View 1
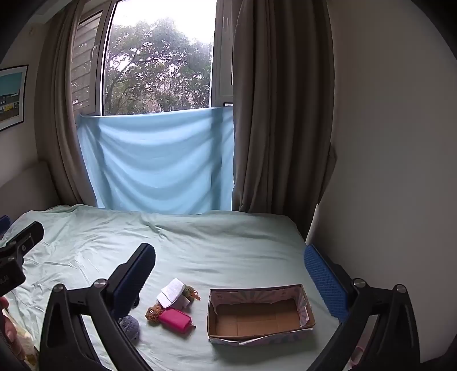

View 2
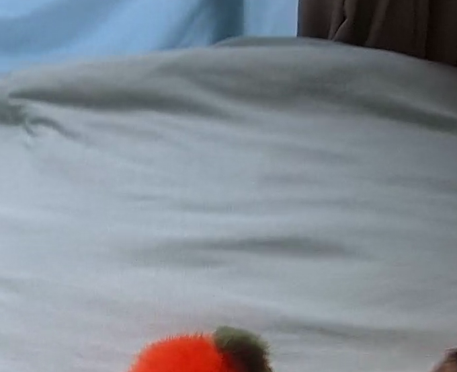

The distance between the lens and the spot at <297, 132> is 44.6 cm.
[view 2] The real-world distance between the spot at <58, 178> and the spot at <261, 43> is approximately 36.9 cm.
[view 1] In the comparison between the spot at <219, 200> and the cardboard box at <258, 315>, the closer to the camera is the cardboard box at <258, 315>.
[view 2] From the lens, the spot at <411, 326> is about 26.2 cm away.
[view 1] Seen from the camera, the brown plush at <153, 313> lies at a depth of 43.7 cm.
